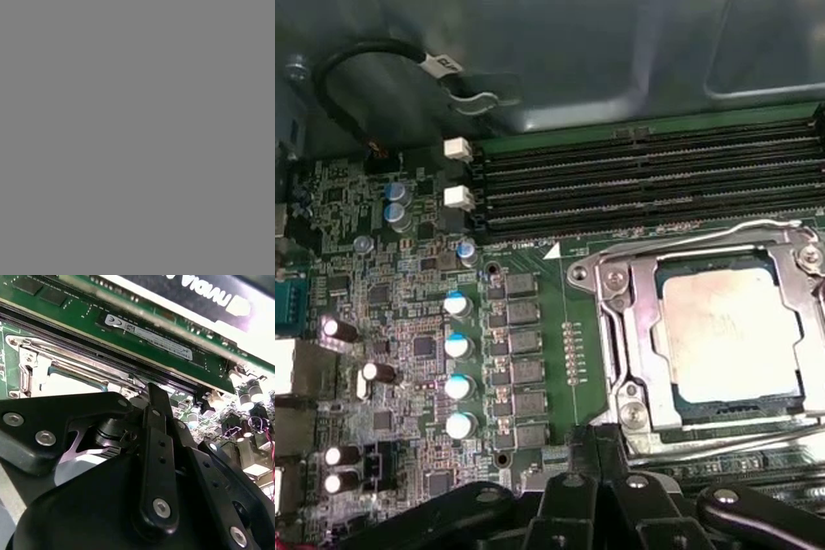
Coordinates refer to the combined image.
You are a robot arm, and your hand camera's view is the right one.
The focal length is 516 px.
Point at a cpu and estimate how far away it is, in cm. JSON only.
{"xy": [729, 332], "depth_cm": 17.4}
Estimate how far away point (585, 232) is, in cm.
19.7
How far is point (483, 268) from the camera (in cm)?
19.5
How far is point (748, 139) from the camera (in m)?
0.203
